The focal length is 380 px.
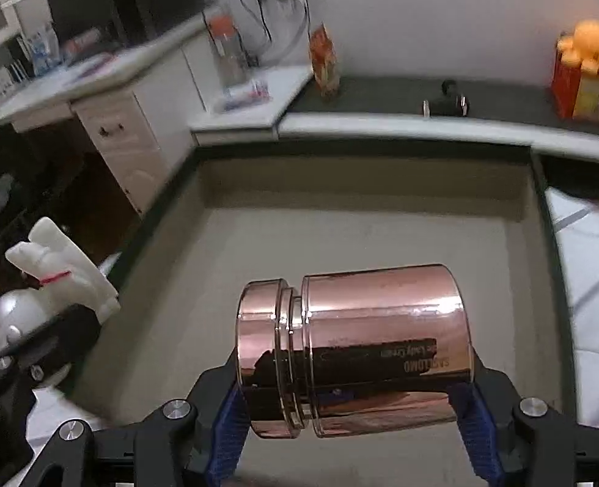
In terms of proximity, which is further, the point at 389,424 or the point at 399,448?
the point at 399,448

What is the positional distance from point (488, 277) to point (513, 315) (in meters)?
0.032

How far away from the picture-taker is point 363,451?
0.174 m

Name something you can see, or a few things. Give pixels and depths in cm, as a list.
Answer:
- rose-gold cylindrical jar (352,348): 8.1 cm

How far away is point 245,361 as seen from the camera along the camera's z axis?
0.278ft

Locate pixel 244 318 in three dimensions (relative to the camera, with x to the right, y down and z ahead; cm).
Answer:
(-1.4, 1.8, 9.0)

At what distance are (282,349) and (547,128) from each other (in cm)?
100.0

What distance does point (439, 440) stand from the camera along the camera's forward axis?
16.7 centimetres

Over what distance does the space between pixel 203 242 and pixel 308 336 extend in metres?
0.243

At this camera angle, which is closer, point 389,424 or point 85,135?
point 389,424

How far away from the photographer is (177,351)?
245 millimetres

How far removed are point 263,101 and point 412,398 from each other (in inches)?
44.25

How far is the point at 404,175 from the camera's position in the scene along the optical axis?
27.5cm

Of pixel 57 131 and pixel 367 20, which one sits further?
pixel 57 131

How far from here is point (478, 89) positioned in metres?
0.966

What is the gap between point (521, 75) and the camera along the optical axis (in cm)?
94.5

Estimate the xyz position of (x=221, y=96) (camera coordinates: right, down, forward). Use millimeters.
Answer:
(-275, -492, 1196)

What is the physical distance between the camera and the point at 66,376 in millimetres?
194
